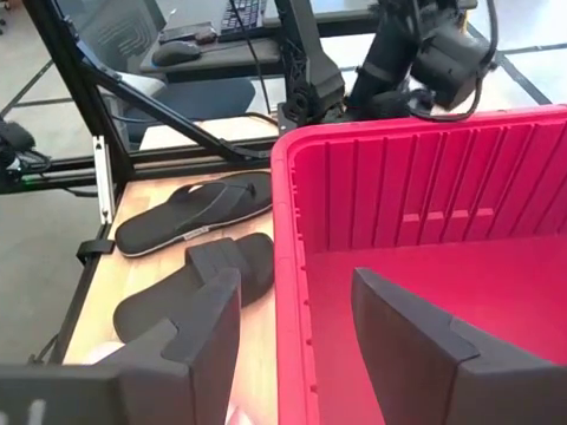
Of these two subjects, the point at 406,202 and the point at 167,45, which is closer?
the point at 406,202

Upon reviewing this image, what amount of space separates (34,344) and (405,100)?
1.57m

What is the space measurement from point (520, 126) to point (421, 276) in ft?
0.70

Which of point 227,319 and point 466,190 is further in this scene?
point 466,190

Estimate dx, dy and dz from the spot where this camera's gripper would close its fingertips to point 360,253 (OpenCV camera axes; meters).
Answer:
(0.104, 0.039, 0.441)

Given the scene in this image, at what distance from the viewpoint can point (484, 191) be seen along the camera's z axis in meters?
0.48

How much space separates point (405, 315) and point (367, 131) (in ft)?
1.22

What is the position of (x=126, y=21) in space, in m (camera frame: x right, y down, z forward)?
(-0.590, -0.718, 1.405)

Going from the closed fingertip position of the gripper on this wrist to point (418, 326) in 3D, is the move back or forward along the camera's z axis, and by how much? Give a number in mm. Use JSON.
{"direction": "back", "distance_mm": 38}

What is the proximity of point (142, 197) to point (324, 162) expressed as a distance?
0.39m

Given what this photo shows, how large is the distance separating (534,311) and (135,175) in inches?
26.20

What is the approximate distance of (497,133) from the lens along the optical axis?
42.7 cm

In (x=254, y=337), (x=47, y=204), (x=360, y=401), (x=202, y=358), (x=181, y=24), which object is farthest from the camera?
(x=47, y=204)

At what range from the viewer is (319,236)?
0.53 metres

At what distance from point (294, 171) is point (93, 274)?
0.37 meters

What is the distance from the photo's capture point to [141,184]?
2.336ft

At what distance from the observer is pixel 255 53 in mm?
924

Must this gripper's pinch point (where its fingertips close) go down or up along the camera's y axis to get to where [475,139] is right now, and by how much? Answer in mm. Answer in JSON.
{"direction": "up", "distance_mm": 99}

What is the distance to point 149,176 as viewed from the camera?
71.9cm

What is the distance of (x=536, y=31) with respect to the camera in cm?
295.2

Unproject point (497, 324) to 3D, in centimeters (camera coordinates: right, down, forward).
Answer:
(25.5, 13.3, 46.4)

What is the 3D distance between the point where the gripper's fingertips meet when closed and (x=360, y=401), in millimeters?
361

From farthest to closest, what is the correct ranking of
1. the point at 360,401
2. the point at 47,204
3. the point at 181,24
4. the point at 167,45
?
the point at 47,204 → the point at 181,24 → the point at 167,45 → the point at 360,401

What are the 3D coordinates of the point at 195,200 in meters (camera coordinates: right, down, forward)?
(-0.145, -0.020, 0.620)

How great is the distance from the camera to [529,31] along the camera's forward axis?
9.712ft

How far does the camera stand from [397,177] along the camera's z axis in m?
0.47

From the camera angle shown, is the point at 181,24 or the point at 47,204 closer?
the point at 181,24
